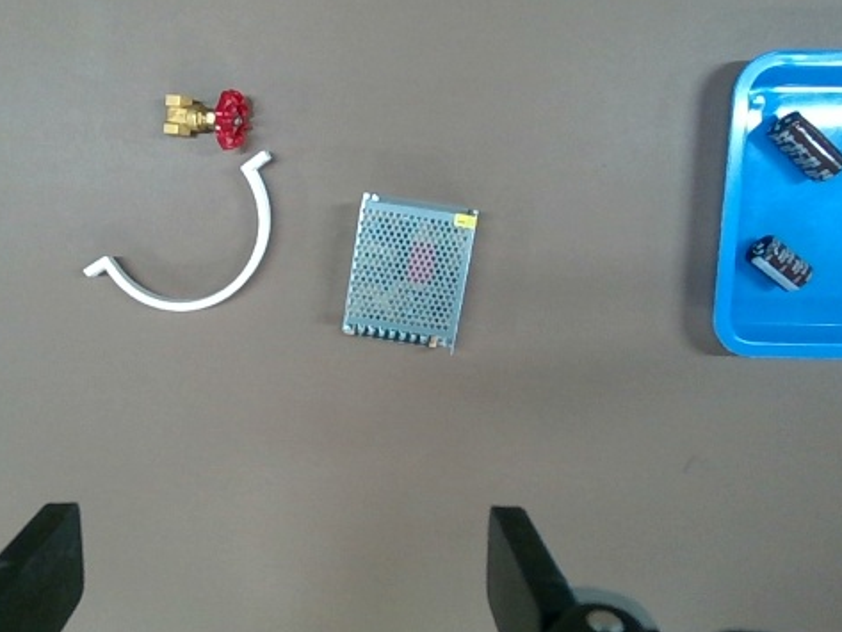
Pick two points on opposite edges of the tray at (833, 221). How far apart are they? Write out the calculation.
True size ~ 26.5 cm
Edges: (802, 50), (802, 356)
Size in the image = 356 - 50 = 306 px
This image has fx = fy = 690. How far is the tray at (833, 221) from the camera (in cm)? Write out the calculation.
Distance = focal length * true size / size in the image = 690 * 26.5 / 306 = 59.8 cm
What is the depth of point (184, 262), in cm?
64.5
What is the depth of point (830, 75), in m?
0.592
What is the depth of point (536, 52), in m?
0.610
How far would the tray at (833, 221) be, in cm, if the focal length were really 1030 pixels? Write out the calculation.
Distance = focal length * true size / size in the image = 1030 * 26.5 / 306 = 89.2 cm
